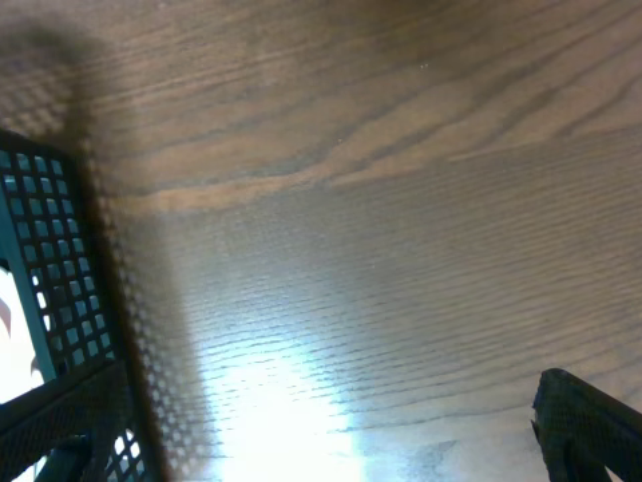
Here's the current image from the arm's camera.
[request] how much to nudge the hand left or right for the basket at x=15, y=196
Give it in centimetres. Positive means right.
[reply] -15.4
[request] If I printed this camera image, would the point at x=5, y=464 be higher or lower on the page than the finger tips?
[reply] lower
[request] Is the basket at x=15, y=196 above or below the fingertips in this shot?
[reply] above
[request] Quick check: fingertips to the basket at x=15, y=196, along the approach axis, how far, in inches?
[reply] 5.0
